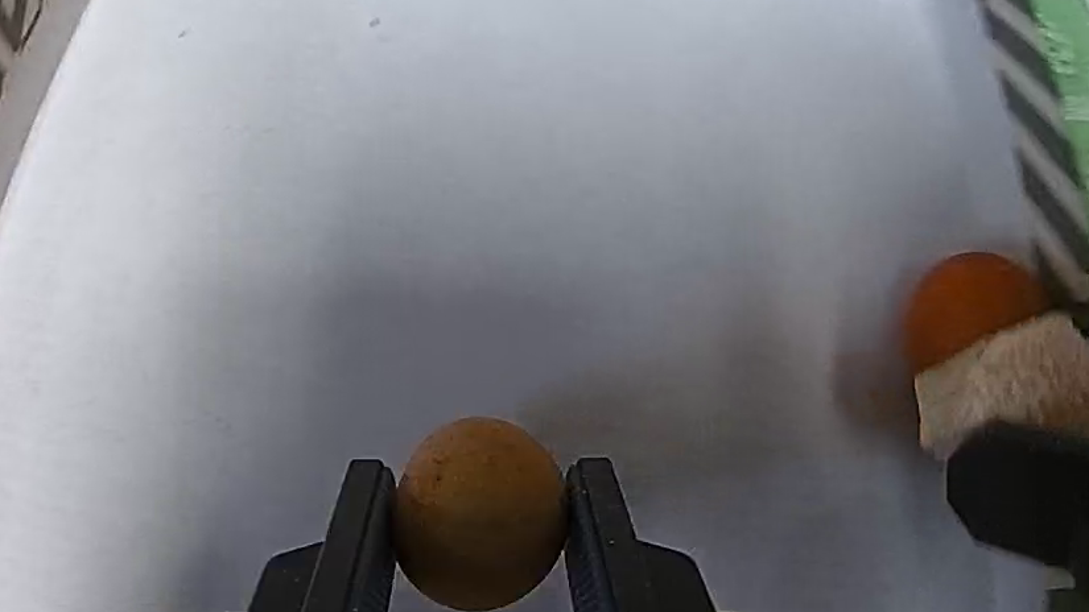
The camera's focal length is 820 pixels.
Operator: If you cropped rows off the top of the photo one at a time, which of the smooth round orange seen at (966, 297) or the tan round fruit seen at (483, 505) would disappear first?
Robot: the smooth round orange
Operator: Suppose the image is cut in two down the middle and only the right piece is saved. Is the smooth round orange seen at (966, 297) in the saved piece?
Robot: yes
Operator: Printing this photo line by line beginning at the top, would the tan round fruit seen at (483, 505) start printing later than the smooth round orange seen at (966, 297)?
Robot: yes
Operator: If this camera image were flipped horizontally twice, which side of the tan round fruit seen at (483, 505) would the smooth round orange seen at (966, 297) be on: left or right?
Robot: right
